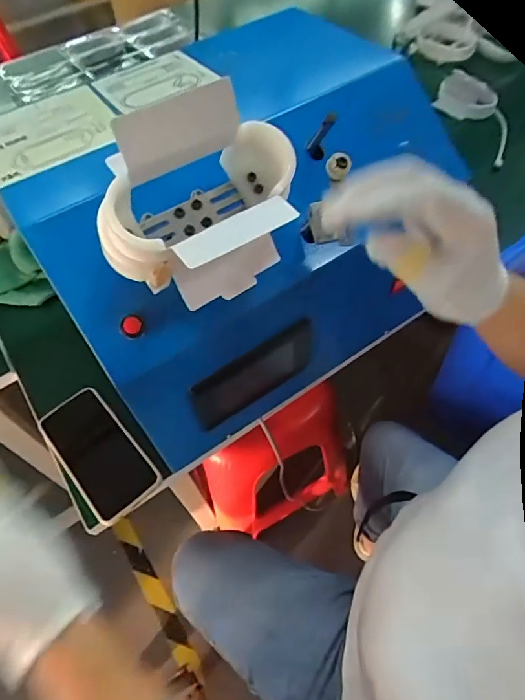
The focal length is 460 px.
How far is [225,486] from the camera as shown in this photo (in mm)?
918

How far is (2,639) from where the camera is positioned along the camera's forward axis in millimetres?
248

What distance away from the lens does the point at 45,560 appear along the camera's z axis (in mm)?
263

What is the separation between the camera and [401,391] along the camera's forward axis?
1.424 m

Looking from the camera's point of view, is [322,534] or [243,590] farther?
[322,534]

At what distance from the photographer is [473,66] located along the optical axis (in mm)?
973

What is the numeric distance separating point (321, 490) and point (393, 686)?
0.908m

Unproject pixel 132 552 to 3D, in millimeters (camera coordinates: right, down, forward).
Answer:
(-337, 524, 1177)

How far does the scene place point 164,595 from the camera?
1.110 meters

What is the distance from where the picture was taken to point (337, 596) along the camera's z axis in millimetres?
559

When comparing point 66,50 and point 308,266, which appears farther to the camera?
point 66,50

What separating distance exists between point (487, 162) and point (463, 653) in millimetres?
843

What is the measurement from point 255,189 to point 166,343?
142 mm

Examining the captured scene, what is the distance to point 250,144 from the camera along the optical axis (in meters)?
0.316

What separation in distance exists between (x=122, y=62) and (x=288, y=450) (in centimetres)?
100.1

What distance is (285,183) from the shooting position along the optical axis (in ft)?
0.984

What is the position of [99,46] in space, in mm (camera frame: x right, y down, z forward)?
(-399, -742, 1113)

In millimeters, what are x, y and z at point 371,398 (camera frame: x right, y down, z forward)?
(336, 149, 1405)

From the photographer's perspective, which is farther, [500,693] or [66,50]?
[66,50]

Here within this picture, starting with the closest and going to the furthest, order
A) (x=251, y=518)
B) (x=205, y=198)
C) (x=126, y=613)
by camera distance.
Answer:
1. (x=205, y=198)
2. (x=251, y=518)
3. (x=126, y=613)

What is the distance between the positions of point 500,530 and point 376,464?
0.513 meters

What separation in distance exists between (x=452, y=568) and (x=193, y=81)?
47.3cm

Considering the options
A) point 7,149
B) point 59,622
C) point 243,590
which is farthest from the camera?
point 243,590
